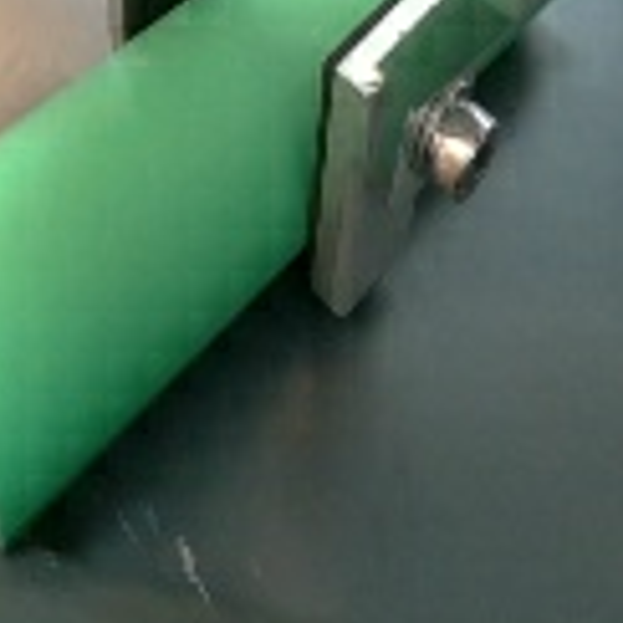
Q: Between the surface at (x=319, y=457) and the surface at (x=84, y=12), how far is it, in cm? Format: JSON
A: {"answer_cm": 9.3}
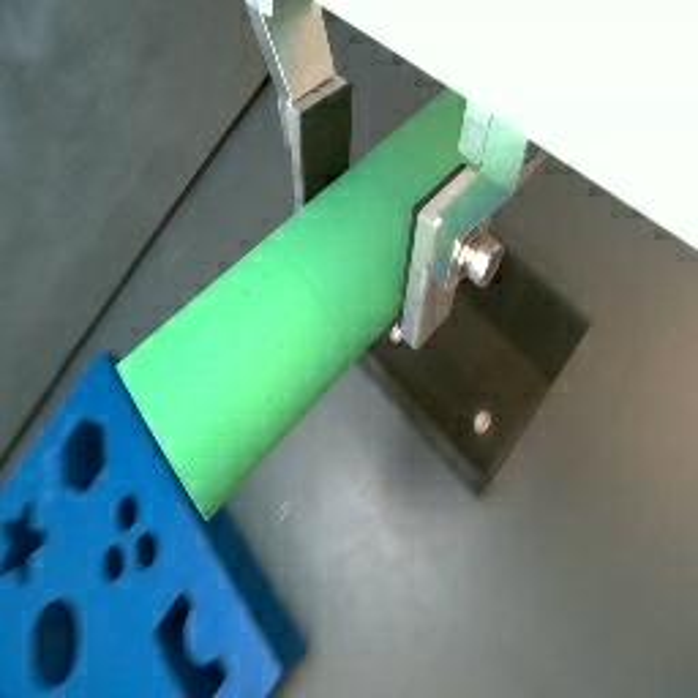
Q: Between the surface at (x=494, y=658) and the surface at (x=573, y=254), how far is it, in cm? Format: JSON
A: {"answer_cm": 21.3}
